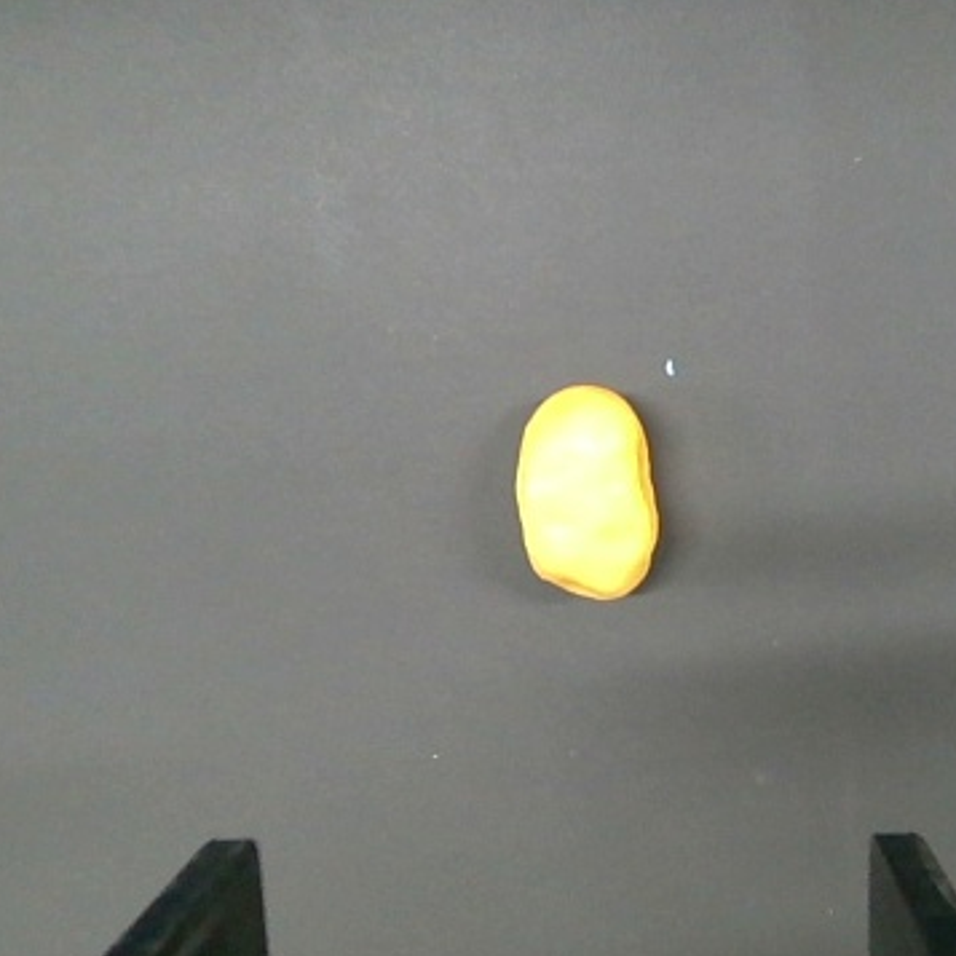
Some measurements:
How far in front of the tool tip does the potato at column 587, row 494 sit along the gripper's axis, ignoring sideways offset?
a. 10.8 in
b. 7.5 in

a.

